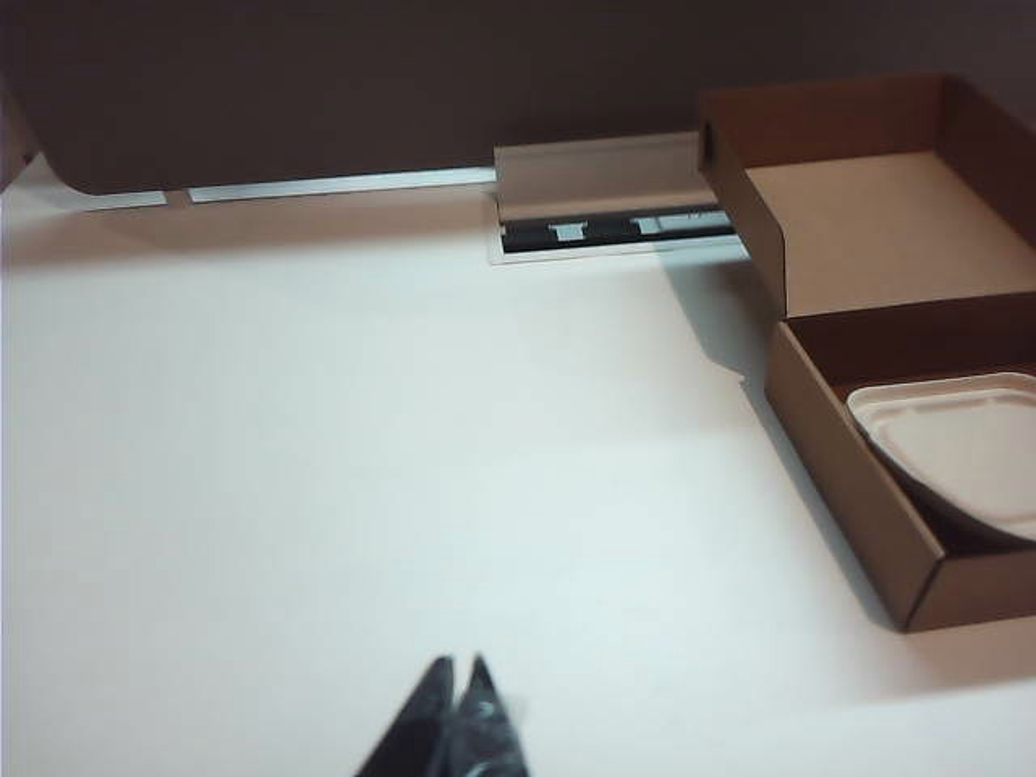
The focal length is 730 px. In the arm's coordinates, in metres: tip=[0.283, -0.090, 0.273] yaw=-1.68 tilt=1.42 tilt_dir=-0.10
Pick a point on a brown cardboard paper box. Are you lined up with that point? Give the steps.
Brown cardboard paper box: pixel (842, 488)
Spot straight below the gripper: below the picture
Offset right in the picture ≈ 0.170 m
Offset up in the picture ≈ 0.245 m
Picture right, in the arm's axes = (cos(yaw), sin(yaw)) = (cos(-1.68), sin(-1.68)) = (-0.109, -0.994)
Picture up, in the arm's axes = (-sin(yaw), cos(yaw)) = (0.994, -0.109)
Move = offset right * picture right + offset up * picture up = 0.170 * (-0.109, -0.994) + 0.245 * (0.994, -0.109) = (0.225, -0.196) m
New position = tip + move = (0.283, -0.090) + (0.225, -0.196) = (0.508, -0.286) m
Distance to move = sqrt(0.225^2 + (-0.196)^2) = 0.298 m
Lined up (within 0.02 m)? 0.298 >= 0.02, so no
